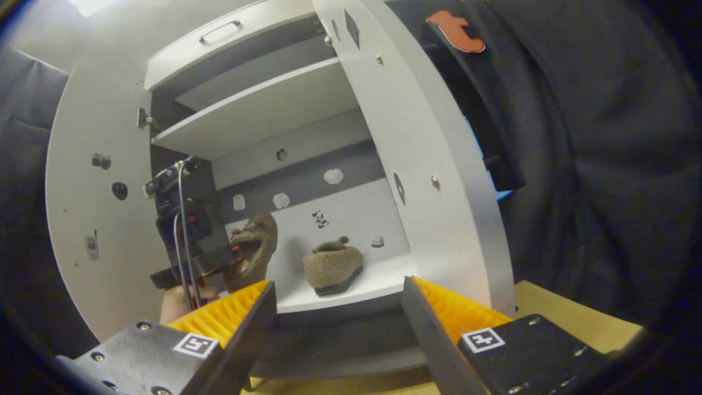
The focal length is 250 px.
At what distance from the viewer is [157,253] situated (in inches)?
14.35

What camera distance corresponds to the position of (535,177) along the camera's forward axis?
0.666 m

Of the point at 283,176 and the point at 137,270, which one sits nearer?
the point at 137,270

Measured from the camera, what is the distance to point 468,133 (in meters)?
0.100

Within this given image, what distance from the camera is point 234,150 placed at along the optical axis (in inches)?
26.65

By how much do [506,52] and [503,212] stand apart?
2.293 feet

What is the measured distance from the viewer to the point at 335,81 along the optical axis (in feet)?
1.549

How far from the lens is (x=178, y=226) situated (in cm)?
27.3

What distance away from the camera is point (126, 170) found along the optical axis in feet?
1.078

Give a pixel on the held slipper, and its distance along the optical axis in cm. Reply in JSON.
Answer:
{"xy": [255, 241], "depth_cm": 43.0}

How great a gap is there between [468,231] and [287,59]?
0.653 metres

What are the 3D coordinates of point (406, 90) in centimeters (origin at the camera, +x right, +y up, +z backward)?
(3.2, 6.7, -12.3)

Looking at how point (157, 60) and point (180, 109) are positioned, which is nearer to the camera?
point (157, 60)

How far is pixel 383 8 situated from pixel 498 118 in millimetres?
754

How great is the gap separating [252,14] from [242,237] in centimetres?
59.1

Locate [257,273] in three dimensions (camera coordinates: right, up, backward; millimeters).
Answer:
(-166, -159, -400)

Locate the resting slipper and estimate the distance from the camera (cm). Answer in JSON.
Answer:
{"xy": [333, 266], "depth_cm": 37.6}

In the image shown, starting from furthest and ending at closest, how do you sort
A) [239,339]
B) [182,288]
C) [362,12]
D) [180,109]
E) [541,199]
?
[541,199] > [180,109] > [182,288] > [362,12] > [239,339]

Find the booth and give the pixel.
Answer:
[580,153]

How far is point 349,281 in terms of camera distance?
40.4 centimetres
